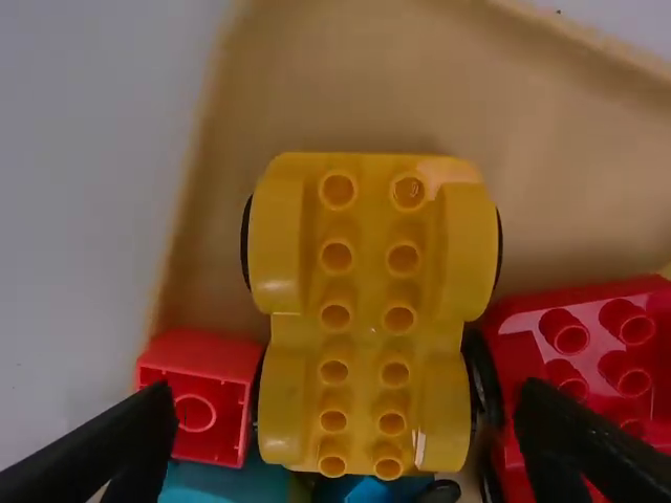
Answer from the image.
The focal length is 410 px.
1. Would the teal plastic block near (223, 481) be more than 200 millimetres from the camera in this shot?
no
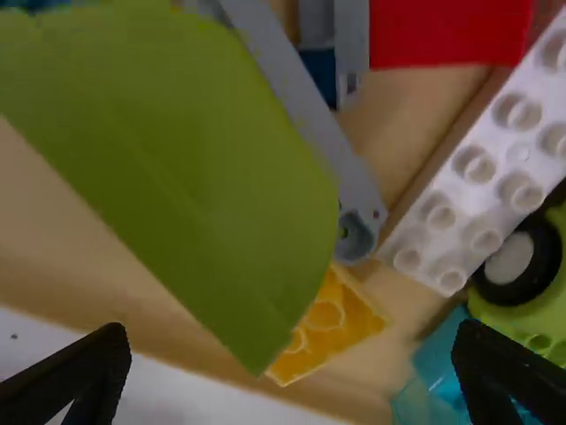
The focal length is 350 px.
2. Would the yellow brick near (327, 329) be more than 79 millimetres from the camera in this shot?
yes
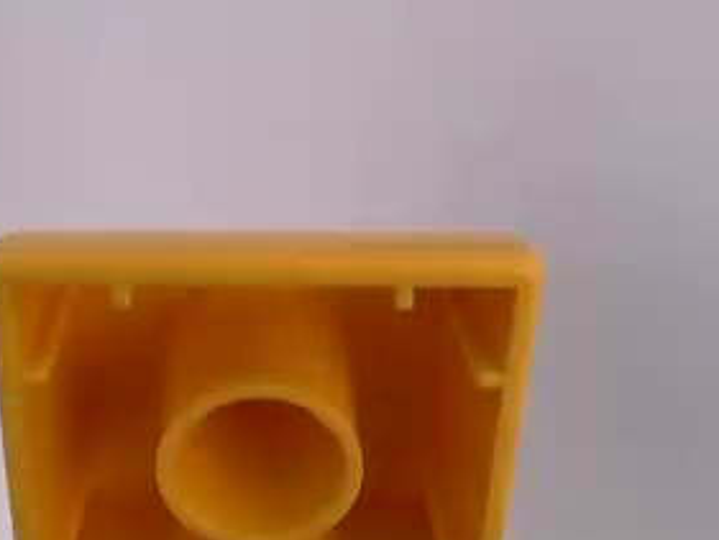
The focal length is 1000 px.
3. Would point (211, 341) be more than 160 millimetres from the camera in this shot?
no
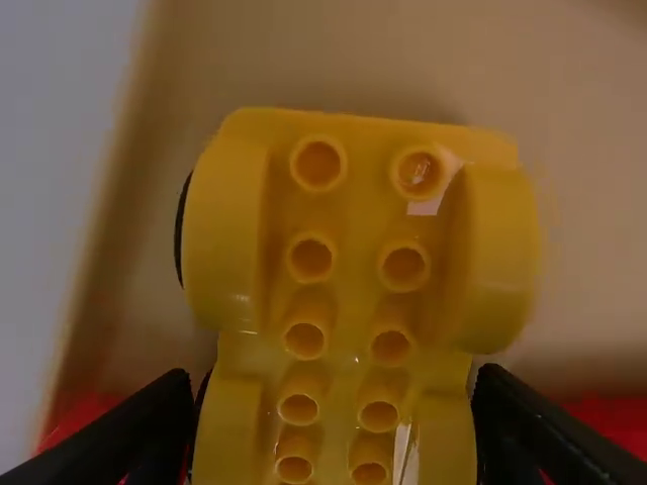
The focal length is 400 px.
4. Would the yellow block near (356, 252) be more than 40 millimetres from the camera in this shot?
yes
